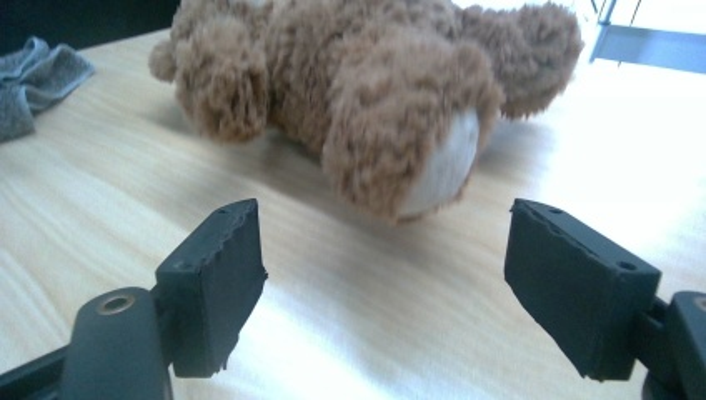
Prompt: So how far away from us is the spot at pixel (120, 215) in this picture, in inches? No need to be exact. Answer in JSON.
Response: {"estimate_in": 9}

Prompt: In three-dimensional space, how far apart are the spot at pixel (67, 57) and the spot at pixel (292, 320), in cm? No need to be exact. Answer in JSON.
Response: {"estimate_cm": 42}

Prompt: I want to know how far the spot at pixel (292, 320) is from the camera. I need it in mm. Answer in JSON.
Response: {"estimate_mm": 160}

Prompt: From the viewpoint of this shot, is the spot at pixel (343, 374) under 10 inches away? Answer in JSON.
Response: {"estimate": true}

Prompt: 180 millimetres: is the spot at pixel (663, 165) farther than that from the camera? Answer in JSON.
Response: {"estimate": true}

